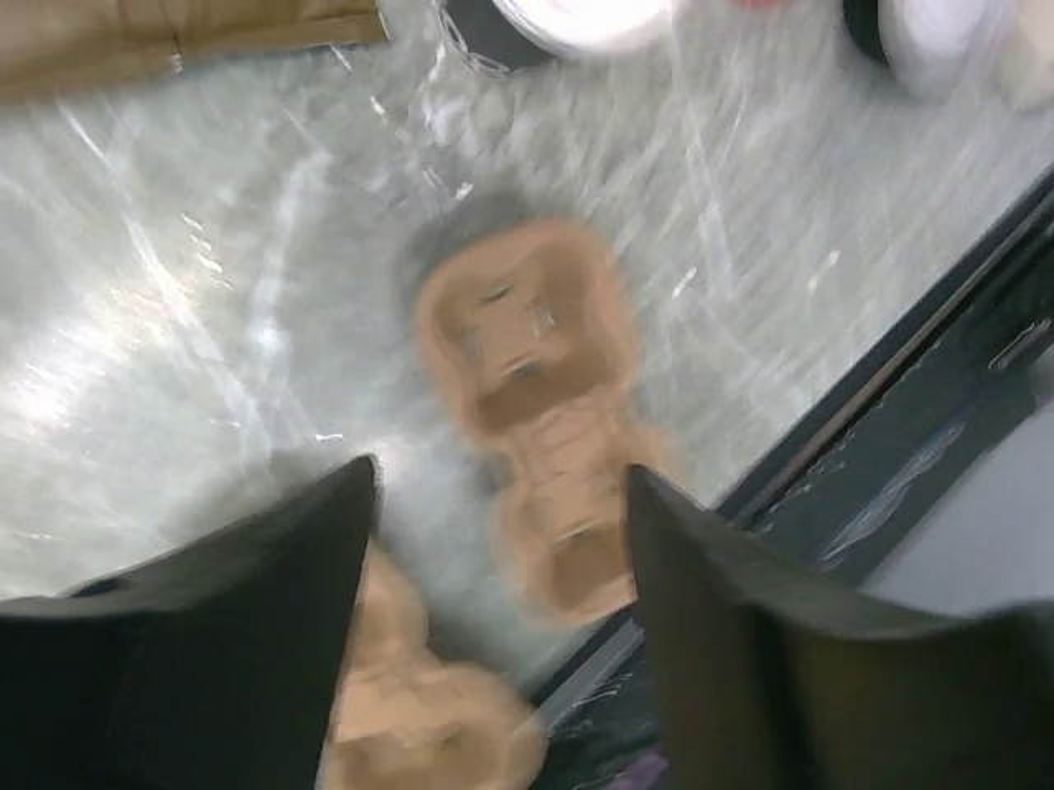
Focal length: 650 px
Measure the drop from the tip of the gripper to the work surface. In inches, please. I'd estimate 7.8 inches.
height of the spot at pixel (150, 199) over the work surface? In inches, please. It's 0.0 inches up.
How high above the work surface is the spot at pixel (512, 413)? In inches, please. It's 1.1 inches up.
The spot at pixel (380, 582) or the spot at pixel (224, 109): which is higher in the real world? It's the spot at pixel (380, 582).
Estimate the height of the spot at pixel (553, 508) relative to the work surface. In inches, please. Its height is 1.5 inches.
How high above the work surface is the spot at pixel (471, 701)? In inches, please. Its height is 1.1 inches.
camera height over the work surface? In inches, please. It's 13.2 inches up.
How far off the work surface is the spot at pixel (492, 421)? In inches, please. Its height is 1.4 inches.
